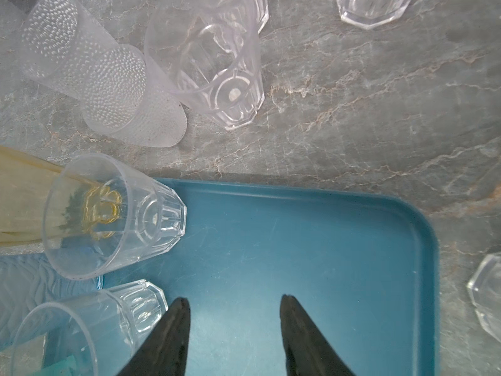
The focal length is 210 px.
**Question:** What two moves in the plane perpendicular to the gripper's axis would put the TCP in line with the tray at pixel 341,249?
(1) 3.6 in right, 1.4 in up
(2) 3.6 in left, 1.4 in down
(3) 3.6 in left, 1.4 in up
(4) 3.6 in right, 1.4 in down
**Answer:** 4

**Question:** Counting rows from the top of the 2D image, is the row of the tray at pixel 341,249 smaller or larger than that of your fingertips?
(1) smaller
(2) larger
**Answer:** 1

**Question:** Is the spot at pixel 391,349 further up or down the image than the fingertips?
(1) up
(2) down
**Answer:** 2

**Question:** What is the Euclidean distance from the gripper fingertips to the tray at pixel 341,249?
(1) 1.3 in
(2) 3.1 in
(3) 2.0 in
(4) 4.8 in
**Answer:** 4

